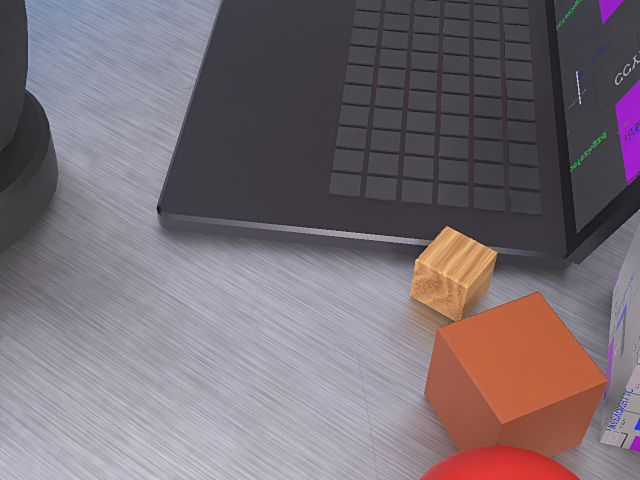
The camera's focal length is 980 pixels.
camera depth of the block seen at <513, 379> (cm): 39
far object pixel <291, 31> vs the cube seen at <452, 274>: pixel <291, 31>
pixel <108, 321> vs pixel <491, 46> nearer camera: pixel <108, 321>
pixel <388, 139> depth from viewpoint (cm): 54
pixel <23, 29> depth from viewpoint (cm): 49
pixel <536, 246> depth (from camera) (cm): 49
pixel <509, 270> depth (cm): 50
